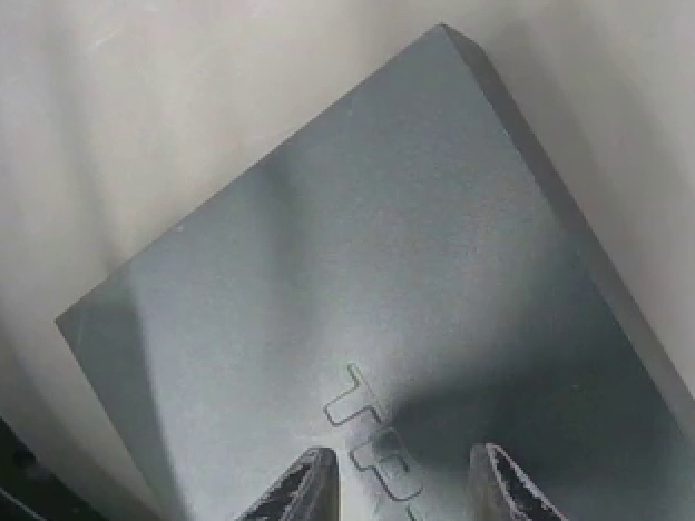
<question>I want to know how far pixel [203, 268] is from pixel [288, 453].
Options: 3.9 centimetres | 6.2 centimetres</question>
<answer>3.9 centimetres</answer>
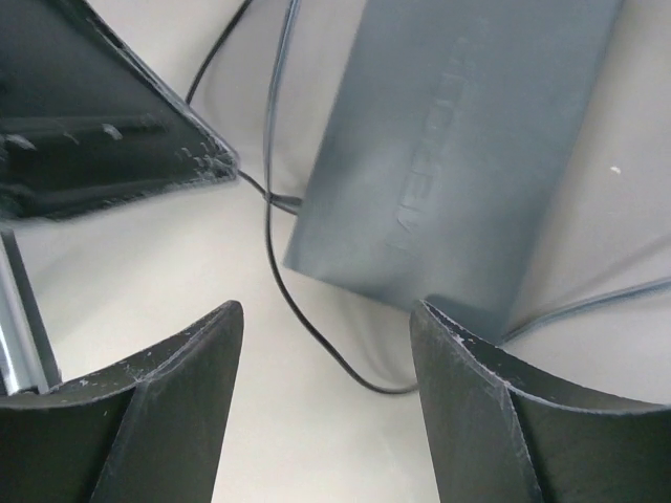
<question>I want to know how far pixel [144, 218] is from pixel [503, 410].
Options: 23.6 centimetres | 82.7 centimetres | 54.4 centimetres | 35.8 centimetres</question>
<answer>23.6 centimetres</answer>
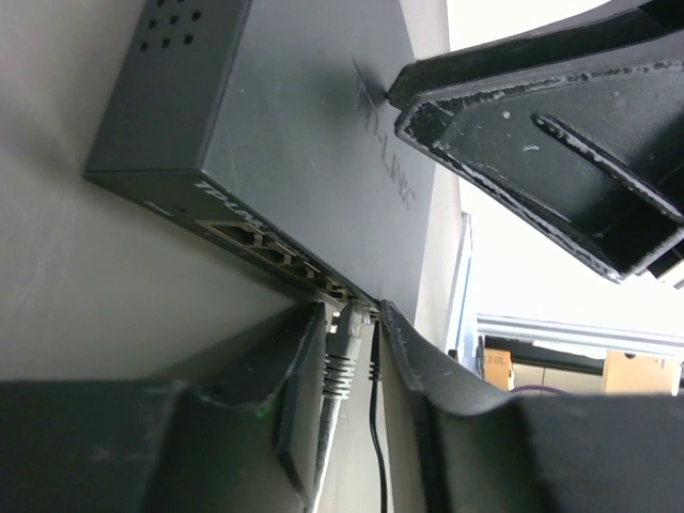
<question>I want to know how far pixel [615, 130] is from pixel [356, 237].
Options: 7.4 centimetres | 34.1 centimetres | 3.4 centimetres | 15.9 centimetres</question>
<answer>7.4 centimetres</answer>
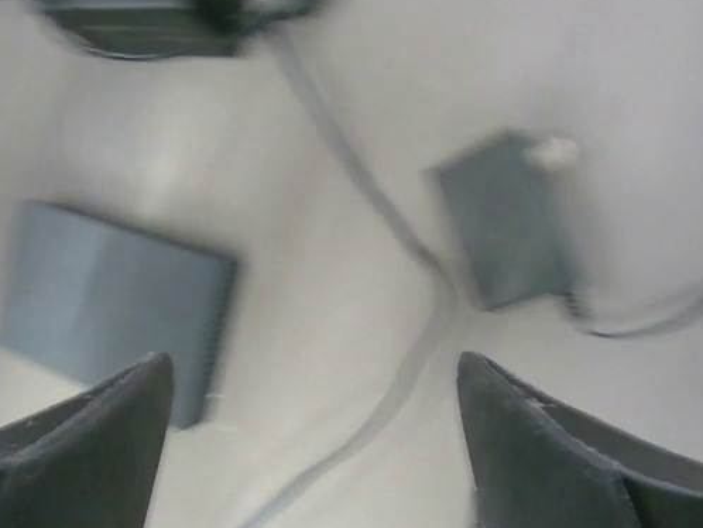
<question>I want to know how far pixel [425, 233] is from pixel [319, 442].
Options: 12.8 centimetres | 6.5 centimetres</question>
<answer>12.8 centimetres</answer>
